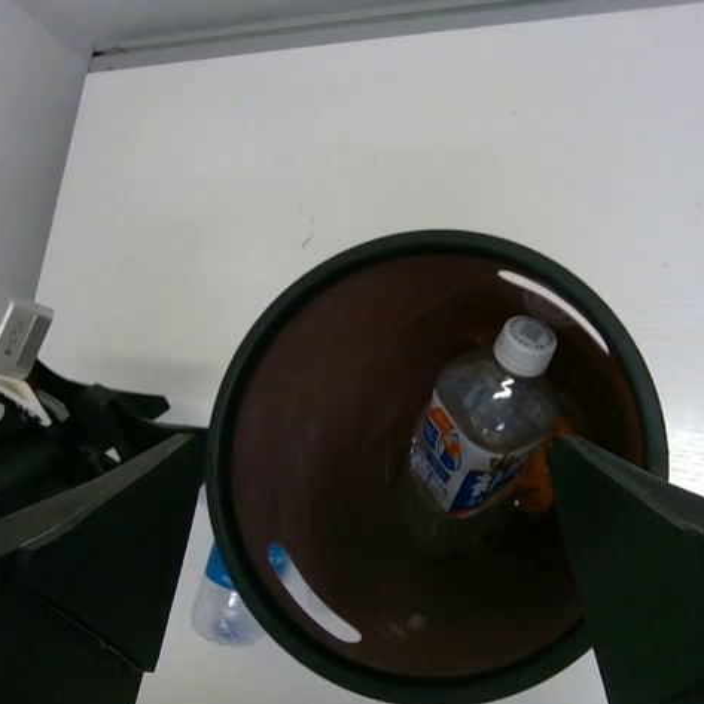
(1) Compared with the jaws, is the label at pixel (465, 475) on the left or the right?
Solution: right
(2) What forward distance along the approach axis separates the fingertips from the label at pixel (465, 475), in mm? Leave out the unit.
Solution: 94
